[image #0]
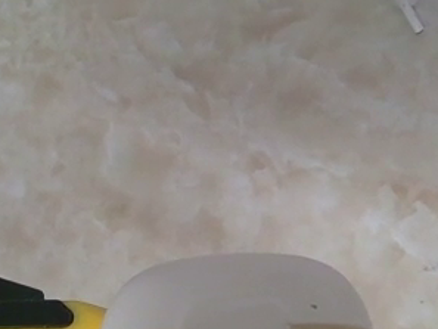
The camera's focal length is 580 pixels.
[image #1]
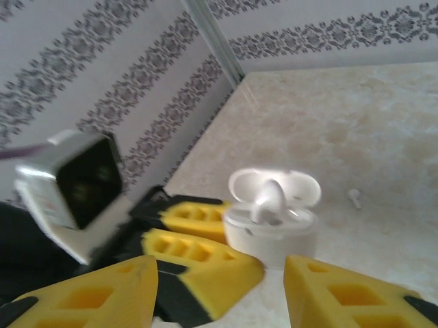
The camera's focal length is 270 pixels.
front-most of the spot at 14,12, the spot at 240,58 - the spot at 14,12
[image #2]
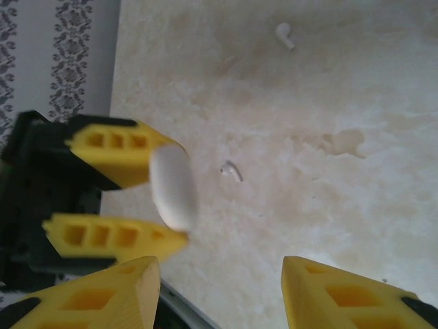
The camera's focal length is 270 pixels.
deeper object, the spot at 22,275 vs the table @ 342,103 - the table @ 342,103
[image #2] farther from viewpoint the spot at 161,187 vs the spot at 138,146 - the spot at 138,146
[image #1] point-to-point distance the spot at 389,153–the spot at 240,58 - 52.6 centimetres
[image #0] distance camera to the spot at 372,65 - 37.2 centimetres
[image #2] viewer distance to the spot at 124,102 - 56.3 centimetres
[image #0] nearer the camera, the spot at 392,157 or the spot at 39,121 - the spot at 392,157
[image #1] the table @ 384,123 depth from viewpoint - 46.9 centimetres
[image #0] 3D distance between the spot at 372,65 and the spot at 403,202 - 9.0 centimetres
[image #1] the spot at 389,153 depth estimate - 43.2 centimetres
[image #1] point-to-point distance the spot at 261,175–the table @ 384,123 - 43.7 centimetres
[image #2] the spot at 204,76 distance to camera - 39.6 centimetres
